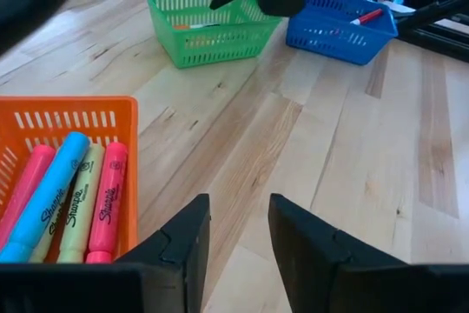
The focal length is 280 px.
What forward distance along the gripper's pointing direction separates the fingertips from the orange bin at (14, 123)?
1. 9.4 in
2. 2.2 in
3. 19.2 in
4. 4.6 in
4
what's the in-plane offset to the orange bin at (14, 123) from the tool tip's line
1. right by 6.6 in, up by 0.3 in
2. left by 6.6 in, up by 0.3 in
2
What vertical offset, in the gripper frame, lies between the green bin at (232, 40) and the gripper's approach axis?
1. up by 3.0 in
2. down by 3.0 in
1
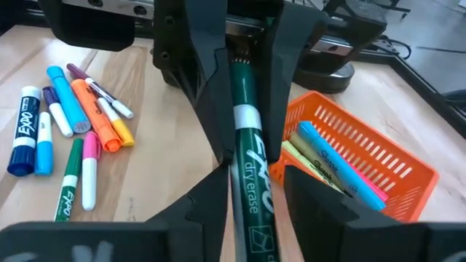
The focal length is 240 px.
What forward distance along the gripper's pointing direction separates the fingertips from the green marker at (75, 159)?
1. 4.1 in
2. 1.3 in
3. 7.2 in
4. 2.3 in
1
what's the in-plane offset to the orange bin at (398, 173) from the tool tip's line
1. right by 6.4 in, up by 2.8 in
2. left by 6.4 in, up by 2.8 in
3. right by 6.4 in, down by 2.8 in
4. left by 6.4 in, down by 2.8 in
3
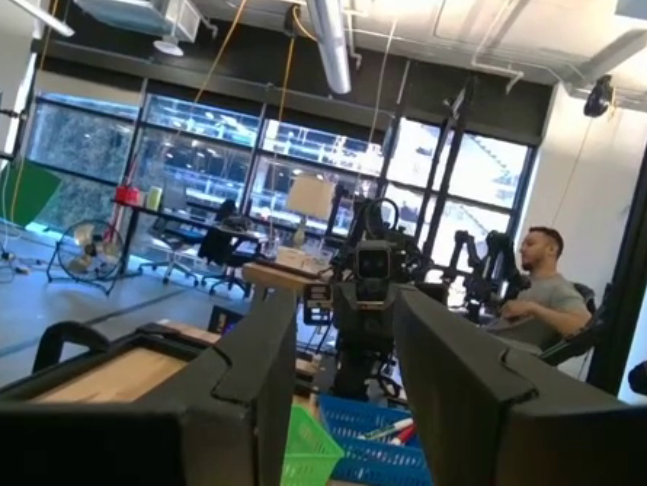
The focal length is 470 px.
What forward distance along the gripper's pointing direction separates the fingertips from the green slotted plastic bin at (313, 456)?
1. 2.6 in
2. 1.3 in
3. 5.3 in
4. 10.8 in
4
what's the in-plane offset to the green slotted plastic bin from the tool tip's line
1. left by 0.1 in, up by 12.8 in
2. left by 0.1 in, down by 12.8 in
2
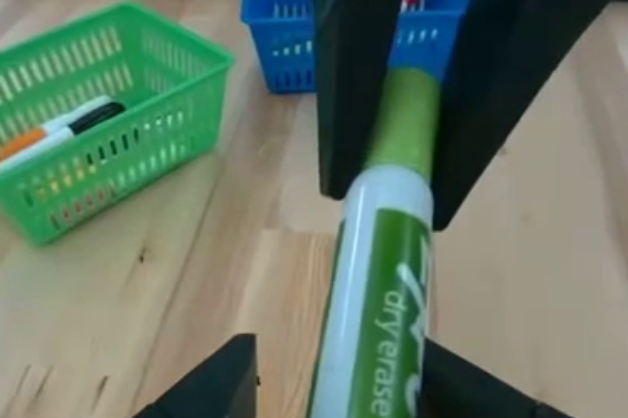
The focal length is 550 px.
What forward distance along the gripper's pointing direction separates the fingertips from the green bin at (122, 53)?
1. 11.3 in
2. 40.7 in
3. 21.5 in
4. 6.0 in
1
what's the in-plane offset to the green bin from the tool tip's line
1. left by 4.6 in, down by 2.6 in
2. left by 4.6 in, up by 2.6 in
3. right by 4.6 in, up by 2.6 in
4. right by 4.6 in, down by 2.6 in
2
